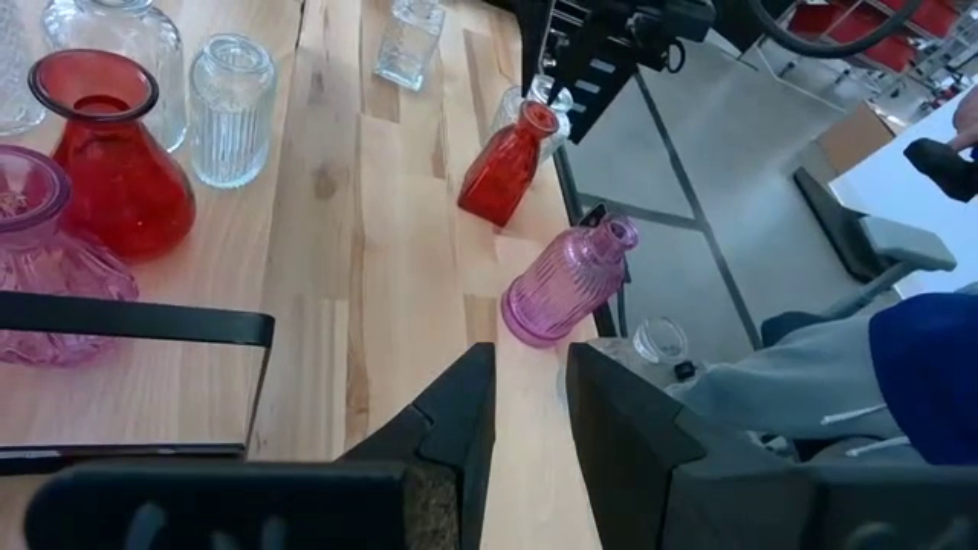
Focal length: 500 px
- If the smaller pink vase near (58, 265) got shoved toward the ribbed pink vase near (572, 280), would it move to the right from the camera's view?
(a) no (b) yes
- b
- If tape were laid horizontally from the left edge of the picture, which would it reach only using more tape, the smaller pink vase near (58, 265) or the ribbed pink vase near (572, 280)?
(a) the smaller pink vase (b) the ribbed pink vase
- b
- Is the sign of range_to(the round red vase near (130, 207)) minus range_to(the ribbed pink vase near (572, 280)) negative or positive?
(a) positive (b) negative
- b
